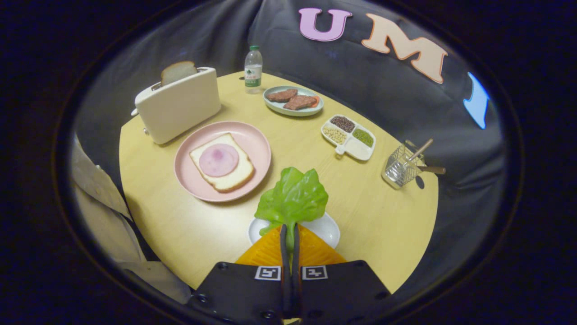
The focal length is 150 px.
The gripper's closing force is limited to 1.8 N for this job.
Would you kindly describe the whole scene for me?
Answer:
A gripper holds a green leaf over a light wooden table, near a pink plate with a slice of bread topped by a round pink slice. Around it are a white toaster with bread in it, a clear bottle with a green cap, a dish of browned meat, a divided dish of small foods and a metal wire holder. Dark fabric hangs behind the table, with large colourful letters on it.
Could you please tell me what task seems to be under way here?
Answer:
The gripper seems to be picking up a lettuce leaf to make a sandwich.
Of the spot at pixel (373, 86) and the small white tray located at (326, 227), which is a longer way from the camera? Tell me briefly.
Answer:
the spot at pixel (373, 86)
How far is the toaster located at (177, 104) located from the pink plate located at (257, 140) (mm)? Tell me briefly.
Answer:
Best guess: 238 mm.
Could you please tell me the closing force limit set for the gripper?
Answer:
The closing force limit is 1.8 N.
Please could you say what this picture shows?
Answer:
It shows a gripper holding a green leaf above a table set with sandwich ingredients, a toaster and a few dishes.
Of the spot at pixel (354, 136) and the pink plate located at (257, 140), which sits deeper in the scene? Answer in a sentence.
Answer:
The spot at pixel (354, 136) is more distant.
